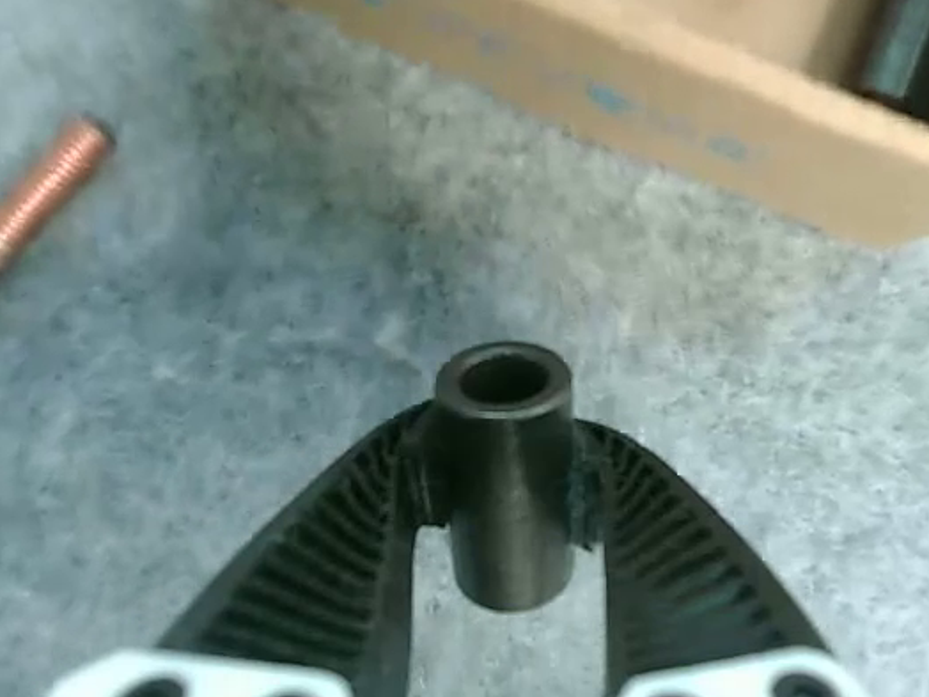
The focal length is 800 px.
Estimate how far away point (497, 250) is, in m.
0.161
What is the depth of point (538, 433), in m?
0.107
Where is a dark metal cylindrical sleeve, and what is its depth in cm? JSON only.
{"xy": [506, 422], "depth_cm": 10.4}
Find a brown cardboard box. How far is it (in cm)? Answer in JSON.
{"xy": [580, 6], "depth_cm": 11.3}
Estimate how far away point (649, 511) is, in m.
0.102
